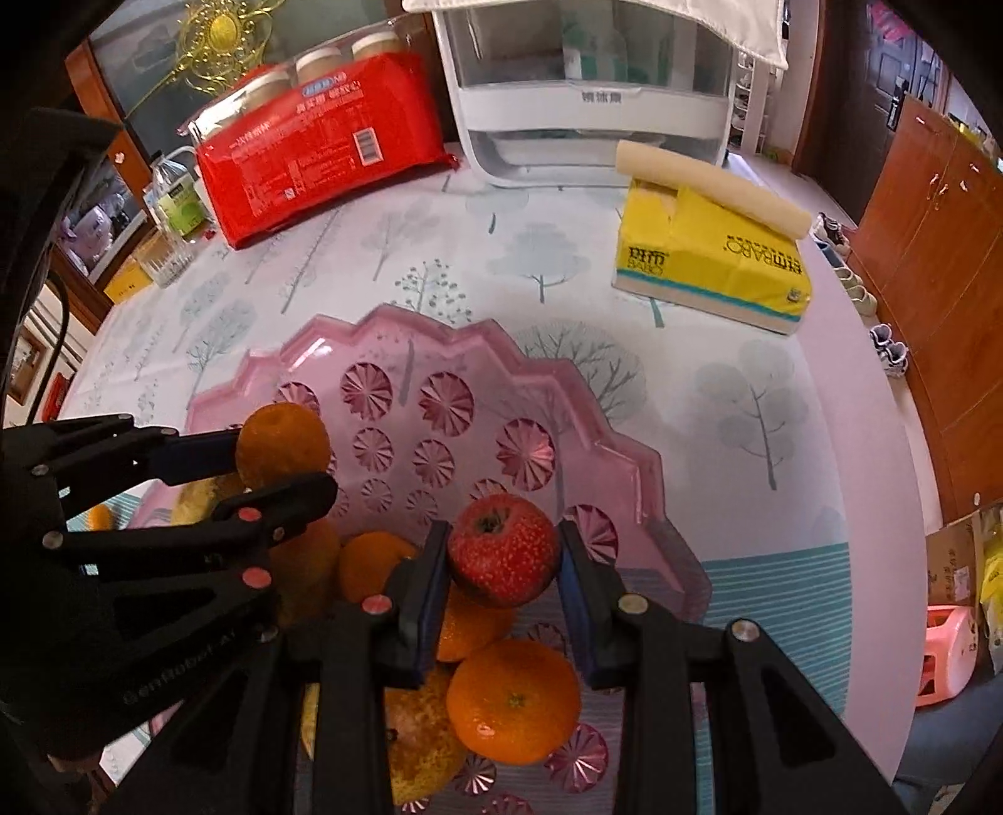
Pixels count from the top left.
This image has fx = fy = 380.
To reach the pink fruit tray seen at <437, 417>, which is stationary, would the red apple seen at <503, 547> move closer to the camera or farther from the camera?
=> farther
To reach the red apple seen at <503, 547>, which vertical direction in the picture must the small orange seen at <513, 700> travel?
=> up
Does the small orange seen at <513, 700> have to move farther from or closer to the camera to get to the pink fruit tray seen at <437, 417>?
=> farther
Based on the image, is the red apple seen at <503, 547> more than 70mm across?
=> no
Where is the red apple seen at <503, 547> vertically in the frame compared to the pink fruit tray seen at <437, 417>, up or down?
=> down
